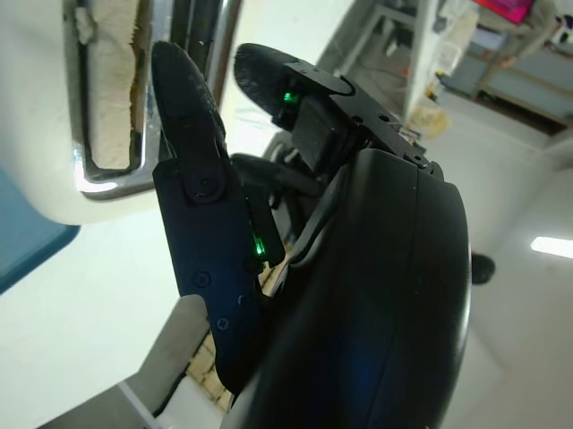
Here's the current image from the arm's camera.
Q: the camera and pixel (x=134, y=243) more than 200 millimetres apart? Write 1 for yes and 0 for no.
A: 1
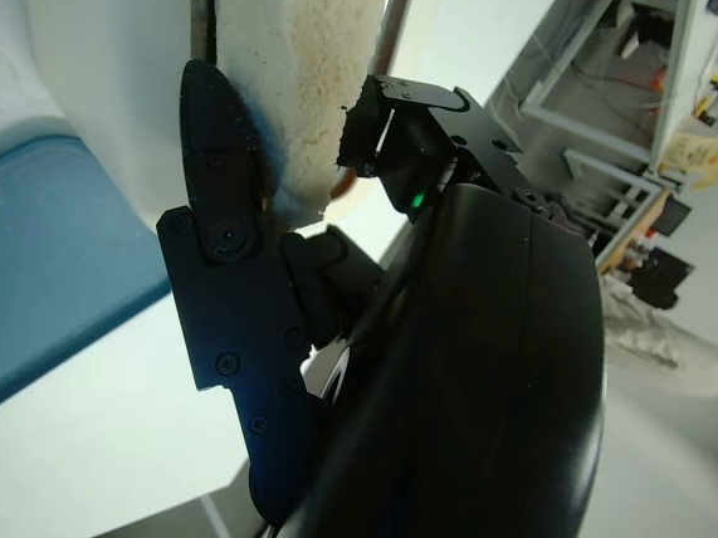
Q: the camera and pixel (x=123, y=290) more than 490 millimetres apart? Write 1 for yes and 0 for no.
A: 0
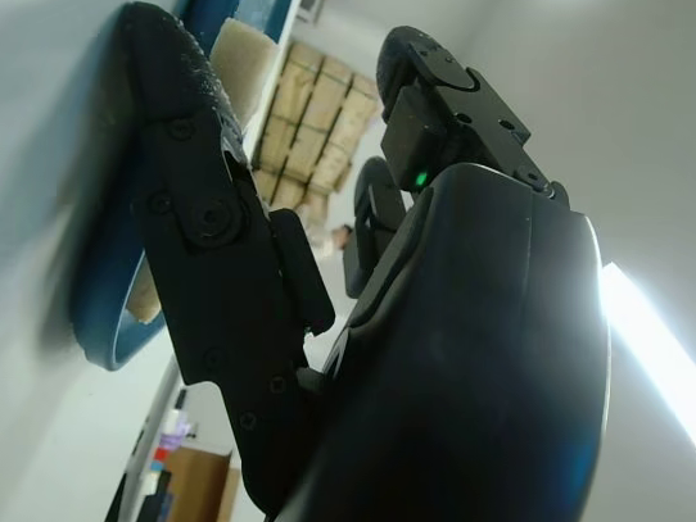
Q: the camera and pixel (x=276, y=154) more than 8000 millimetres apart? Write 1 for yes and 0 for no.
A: 0
